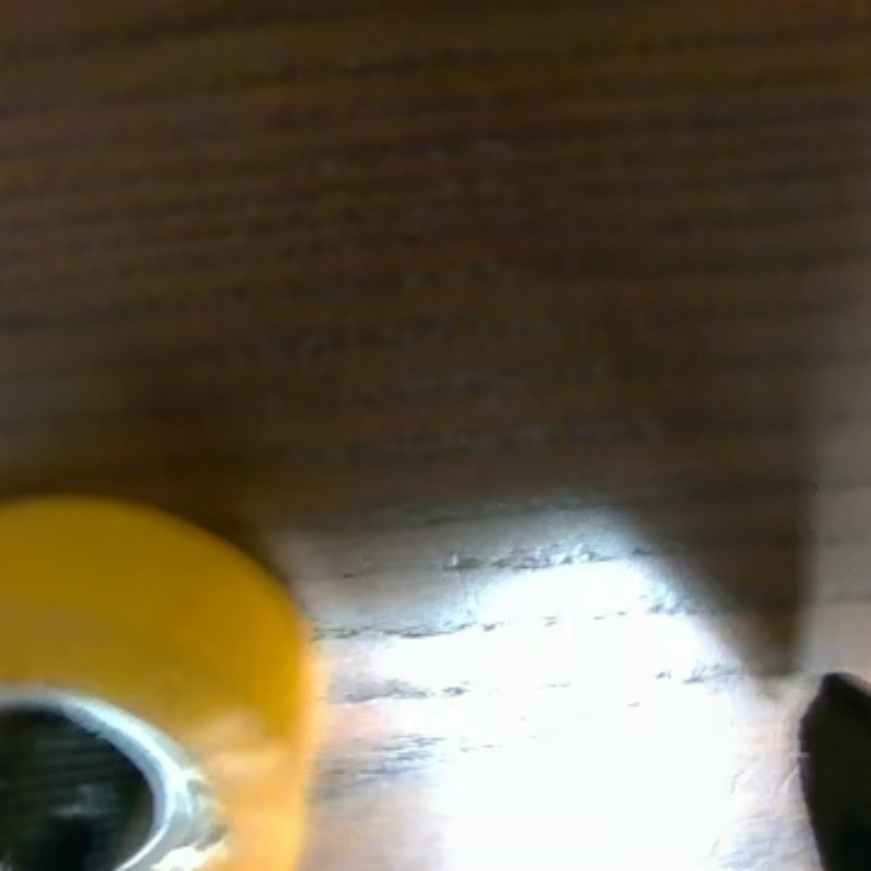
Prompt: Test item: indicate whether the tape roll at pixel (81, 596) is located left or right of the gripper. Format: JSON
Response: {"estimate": "left"}

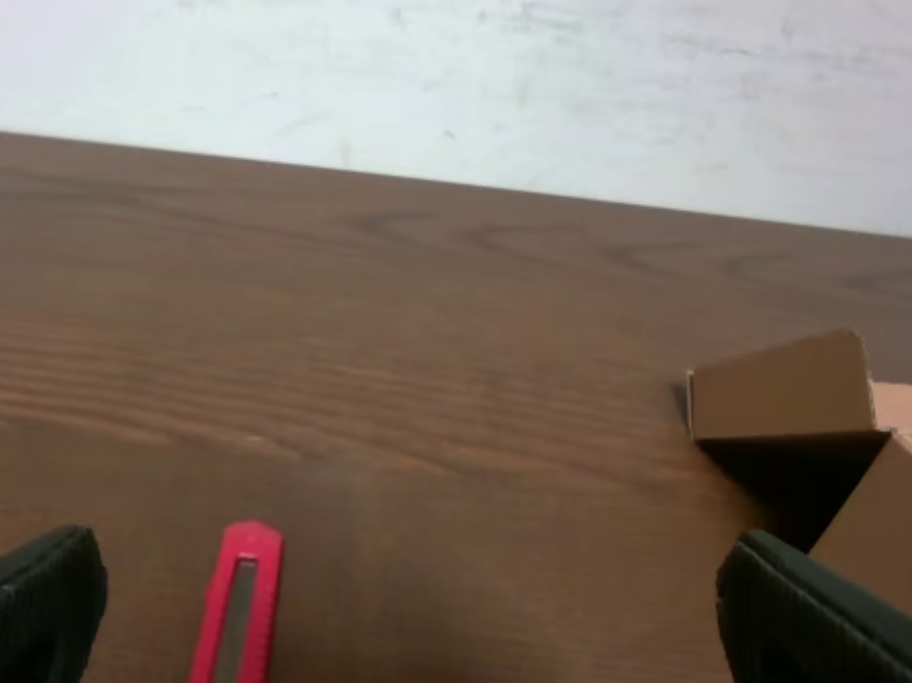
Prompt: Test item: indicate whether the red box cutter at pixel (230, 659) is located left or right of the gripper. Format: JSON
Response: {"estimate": "left"}

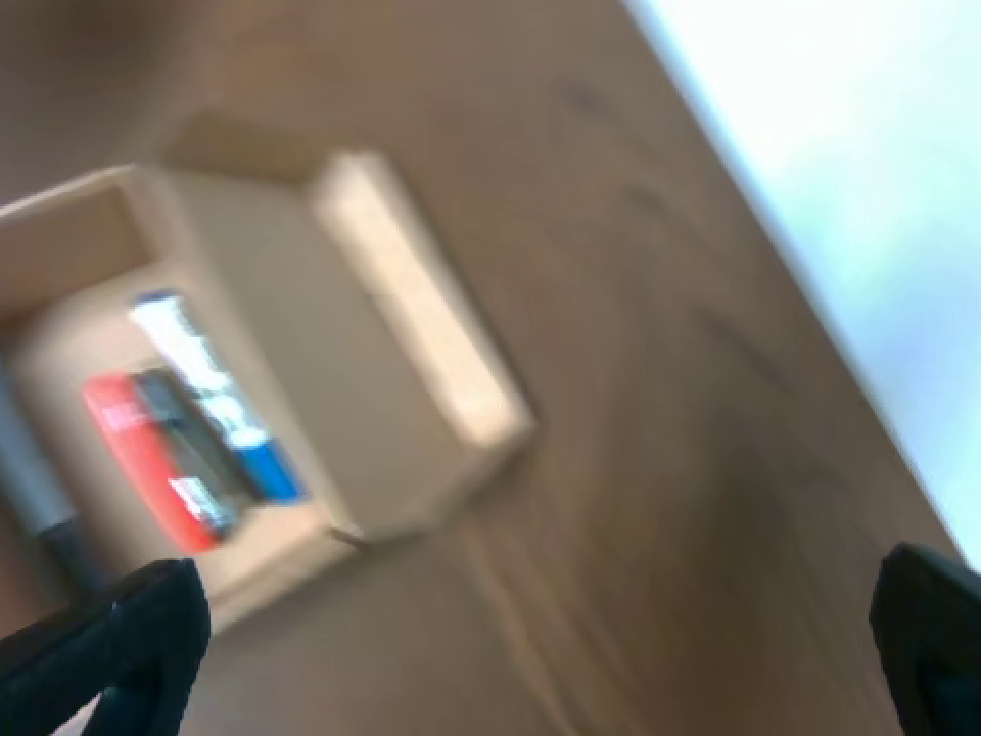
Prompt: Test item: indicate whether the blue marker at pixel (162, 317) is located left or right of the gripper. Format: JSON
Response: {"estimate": "left"}

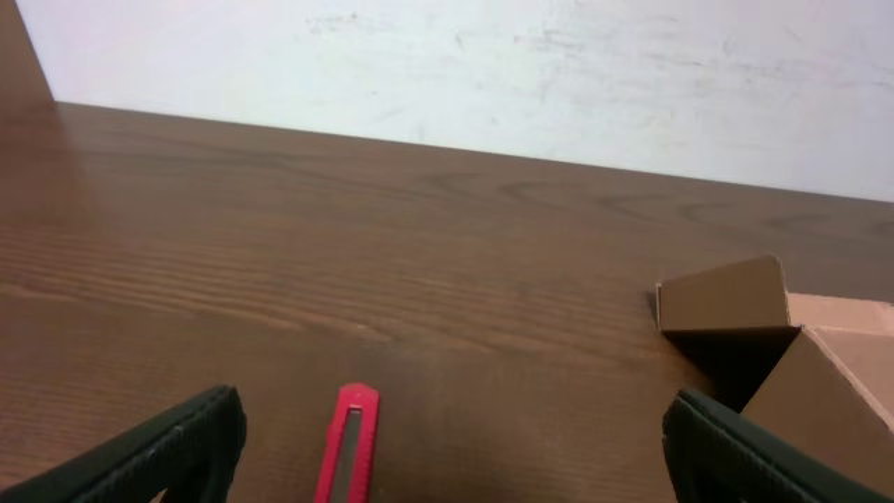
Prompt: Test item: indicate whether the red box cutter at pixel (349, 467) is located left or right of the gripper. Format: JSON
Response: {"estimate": "left"}

